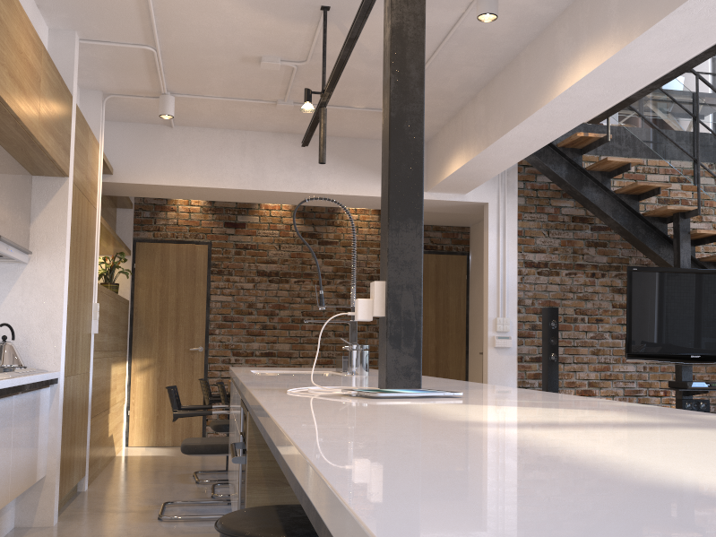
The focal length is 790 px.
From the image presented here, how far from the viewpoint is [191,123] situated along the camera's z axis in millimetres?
6640

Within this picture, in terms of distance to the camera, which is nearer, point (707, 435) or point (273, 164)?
point (707, 435)

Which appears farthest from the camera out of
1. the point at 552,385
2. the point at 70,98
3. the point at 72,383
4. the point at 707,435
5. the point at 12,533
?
the point at 552,385

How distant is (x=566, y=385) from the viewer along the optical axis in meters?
7.11

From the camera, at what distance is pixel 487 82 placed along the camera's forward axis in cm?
548

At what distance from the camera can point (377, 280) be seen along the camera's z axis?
8.70 m

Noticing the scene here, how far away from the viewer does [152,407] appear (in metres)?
8.14

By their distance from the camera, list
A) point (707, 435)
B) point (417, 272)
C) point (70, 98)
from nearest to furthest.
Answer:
point (707, 435)
point (417, 272)
point (70, 98)

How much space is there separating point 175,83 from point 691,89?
501 cm

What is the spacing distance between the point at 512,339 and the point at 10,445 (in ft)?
14.7

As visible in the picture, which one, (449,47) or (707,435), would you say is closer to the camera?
(707,435)

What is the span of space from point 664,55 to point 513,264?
11.6 ft

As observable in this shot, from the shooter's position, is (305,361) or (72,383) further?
(305,361)

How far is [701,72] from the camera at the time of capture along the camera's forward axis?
305 inches

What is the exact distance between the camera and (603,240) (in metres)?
7.32

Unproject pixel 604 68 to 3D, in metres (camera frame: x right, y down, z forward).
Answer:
(1.22, -0.99, 3.93)

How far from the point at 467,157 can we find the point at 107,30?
104 inches

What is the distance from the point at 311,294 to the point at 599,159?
10.7 ft

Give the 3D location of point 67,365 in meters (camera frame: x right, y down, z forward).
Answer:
(-1.74, 0.58, 4.77)

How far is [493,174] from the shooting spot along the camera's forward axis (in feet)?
20.7

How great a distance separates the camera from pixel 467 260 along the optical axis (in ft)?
29.2

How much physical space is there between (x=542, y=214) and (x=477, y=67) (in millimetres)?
2357

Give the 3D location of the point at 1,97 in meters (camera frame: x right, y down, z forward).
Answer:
(-1.41, -0.68, 3.20)
